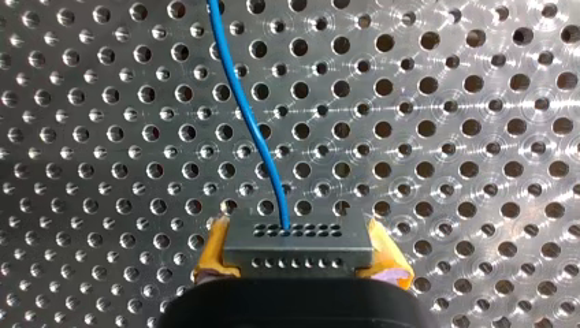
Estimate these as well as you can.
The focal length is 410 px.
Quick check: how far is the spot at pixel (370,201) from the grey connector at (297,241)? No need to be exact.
10 centimeters.
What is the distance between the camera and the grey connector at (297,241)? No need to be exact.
11 centimeters.
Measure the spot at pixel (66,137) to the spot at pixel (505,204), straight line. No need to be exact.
23 centimeters.
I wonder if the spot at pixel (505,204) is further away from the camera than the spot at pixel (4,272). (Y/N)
N.
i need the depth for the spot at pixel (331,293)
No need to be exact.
8 centimeters.
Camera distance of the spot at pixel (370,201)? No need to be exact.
21 centimeters.
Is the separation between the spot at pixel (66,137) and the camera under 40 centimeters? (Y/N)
Y.
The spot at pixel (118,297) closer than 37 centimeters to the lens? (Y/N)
Y.
